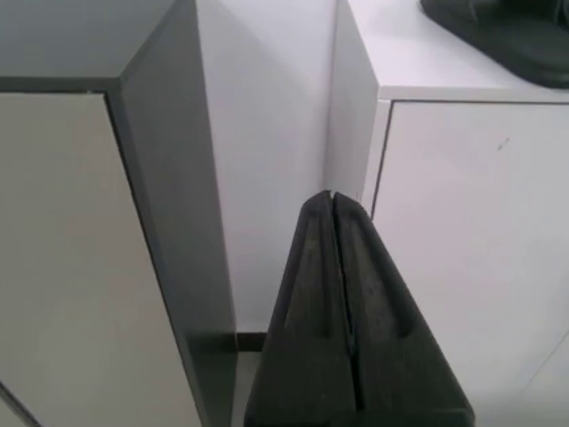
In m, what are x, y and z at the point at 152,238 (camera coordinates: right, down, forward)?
(-0.091, 0.018, 0.304)

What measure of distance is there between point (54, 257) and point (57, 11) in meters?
0.172

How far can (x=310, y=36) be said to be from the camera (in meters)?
0.414

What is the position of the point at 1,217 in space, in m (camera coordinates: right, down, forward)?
(-0.187, 0.003, 0.291)

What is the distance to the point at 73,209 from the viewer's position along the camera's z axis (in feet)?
0.934

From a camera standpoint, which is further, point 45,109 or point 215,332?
point 215,332

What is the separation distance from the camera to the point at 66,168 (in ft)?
0.863

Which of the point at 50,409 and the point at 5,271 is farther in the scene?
the point at 50,409

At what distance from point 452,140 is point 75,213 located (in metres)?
0.239

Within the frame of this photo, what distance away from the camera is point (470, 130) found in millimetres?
235

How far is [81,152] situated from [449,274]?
0.262m

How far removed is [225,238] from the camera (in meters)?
0.616

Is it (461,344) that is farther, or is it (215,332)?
(215,332)

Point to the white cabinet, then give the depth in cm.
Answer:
[497,246], 29.8 cm

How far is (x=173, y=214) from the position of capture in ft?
1.137

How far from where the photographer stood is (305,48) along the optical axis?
0.422 metres

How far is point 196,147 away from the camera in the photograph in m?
0.414

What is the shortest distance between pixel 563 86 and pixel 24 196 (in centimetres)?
32.0
